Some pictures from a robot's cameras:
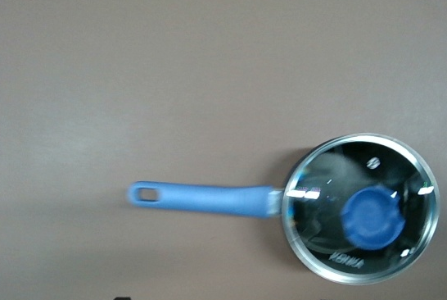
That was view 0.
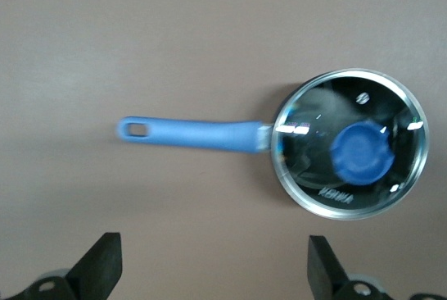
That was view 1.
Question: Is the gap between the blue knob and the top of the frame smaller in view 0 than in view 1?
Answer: No

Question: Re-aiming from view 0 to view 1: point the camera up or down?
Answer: Down

